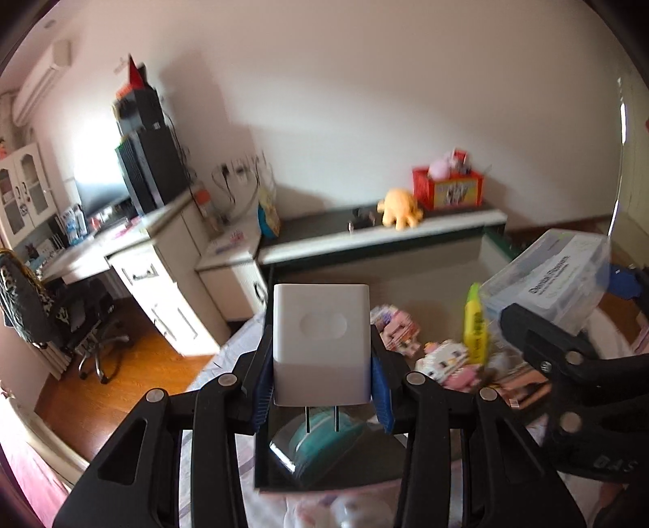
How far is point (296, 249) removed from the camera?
3.376ft

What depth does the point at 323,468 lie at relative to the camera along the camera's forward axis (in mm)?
114

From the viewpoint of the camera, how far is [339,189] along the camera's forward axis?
123.1cm

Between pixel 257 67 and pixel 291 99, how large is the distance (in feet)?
0.79

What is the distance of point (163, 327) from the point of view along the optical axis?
1027 mm

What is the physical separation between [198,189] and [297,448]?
4.107 ft

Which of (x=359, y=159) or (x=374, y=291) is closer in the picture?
(x=374, y=291)

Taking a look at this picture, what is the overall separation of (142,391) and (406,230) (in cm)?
155.6

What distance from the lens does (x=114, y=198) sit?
101.3 centimetres

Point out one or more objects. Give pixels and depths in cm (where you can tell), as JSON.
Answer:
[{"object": "white plug-in charger", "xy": [321, 345], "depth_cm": 8.9}, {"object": "yellow highlighter", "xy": [475, 325], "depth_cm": 20.3}, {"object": "dark open storage box", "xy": [493, 244], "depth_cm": 25.5}, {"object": "clear case", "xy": [321, 445]}]

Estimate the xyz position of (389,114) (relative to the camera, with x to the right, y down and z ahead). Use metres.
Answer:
(0.344, -0.734, 1.010)

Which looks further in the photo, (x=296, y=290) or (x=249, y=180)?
(x=249, y=180)

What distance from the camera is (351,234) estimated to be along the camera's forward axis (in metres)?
1.03

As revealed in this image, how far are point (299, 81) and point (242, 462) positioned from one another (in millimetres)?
1271

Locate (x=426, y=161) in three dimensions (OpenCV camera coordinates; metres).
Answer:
(0.564, -0.552, 1.139)

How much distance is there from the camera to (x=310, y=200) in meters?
1.26

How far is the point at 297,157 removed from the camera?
1.13 m

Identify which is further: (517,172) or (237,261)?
(517,172)
